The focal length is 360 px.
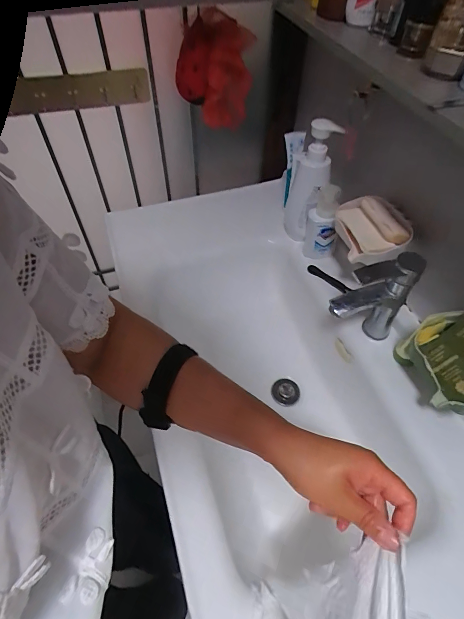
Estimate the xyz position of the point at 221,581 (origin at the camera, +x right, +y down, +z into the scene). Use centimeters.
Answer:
(-1.3, 33.9, 44.5)

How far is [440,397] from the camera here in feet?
1.636

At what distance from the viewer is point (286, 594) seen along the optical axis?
369mm

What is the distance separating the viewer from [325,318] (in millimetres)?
723

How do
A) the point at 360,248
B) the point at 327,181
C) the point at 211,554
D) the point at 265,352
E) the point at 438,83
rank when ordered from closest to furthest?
the point at 438,83
the point at 211,554
the point at 360,248
the point at 327,181
the point at 265,352

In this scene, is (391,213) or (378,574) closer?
(378,574)

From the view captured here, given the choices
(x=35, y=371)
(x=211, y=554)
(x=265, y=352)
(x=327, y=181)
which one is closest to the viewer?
(x=35, y=371)

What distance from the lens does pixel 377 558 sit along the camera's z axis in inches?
11.18

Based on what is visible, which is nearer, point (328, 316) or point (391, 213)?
point (391, 213)

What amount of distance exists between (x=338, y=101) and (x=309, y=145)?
8.1cm

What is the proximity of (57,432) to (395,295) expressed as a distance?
1.636ft

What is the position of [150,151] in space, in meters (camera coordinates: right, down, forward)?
(-0.176, -0.343, 0.789)

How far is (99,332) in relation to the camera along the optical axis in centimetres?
33.4

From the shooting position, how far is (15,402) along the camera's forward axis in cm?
23.7

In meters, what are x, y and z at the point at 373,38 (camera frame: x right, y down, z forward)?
(0.185, -0.353, 0.473)

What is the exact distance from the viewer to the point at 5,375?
0.778 feet

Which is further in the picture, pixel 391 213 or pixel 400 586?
pixel 391 213

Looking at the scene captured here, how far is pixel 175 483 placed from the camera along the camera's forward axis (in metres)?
0.512

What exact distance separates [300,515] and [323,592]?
22.9 cm

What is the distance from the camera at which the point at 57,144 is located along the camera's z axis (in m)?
0.766

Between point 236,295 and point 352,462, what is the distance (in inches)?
24.04

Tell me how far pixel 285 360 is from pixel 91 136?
61.8 centimetres

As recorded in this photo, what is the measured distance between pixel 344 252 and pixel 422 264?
231 mm
